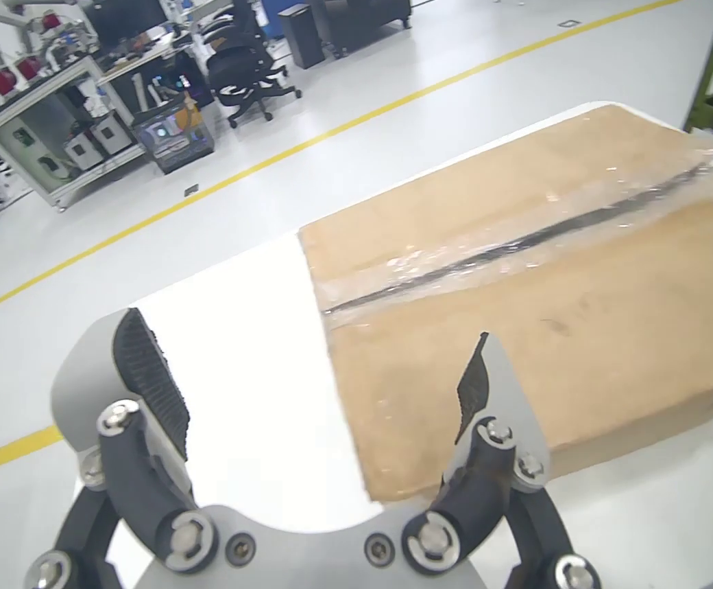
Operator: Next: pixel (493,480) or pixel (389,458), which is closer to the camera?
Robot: pixel (493,480)
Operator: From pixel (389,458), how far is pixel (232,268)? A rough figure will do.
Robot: 49 cm
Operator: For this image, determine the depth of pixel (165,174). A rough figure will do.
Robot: 256 cm
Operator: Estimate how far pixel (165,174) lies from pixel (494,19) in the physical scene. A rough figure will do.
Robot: 296 cm
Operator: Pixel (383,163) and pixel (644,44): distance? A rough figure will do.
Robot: 173 cm
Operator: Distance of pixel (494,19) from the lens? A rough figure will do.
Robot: 280 cm
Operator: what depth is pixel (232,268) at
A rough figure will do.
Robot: 58 cm
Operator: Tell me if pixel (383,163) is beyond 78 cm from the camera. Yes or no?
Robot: yes
